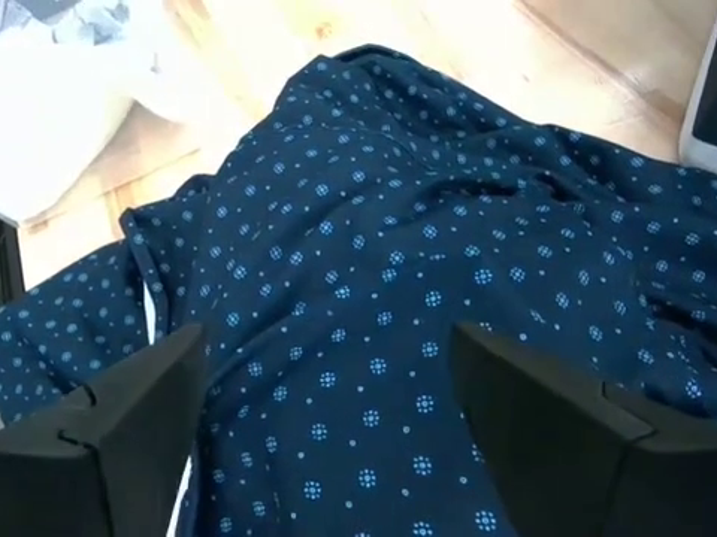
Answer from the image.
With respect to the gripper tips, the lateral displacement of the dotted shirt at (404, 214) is 3 cm right.
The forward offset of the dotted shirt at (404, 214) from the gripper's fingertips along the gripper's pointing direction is 7 cm.
